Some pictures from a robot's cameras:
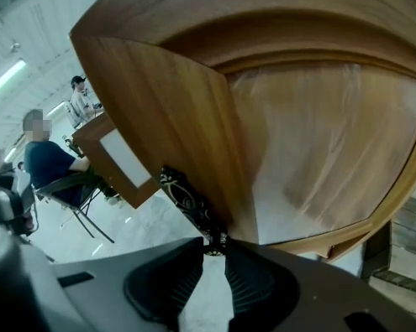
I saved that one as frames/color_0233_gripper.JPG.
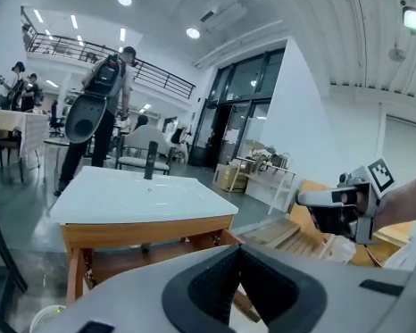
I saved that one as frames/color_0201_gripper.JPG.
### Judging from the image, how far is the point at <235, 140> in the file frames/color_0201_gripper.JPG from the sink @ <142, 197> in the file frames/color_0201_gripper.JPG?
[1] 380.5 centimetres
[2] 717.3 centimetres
1

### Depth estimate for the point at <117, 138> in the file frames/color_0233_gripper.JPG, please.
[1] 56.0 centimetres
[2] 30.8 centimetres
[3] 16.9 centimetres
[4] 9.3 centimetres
2

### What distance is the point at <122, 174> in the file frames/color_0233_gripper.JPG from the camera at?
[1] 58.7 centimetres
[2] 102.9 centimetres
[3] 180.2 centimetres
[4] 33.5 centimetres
4

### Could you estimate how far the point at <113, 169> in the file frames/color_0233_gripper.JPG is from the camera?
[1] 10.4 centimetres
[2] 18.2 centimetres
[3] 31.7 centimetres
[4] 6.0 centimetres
3

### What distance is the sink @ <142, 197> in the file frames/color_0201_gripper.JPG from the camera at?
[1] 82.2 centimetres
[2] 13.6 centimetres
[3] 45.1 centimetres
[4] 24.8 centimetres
3

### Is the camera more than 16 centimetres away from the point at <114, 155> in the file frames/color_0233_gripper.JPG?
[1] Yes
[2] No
1

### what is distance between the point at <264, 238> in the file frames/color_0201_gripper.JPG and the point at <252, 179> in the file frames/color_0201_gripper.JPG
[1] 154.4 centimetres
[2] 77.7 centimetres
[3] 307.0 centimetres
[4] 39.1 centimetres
1

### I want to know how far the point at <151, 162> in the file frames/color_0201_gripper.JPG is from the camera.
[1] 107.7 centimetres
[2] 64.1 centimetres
2

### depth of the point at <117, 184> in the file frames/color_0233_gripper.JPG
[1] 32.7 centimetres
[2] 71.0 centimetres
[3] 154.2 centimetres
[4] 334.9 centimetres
1

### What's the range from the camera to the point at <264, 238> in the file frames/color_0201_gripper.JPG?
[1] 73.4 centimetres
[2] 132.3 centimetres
2

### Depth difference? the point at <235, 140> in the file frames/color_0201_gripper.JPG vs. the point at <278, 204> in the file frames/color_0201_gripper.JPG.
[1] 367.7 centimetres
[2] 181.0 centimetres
2

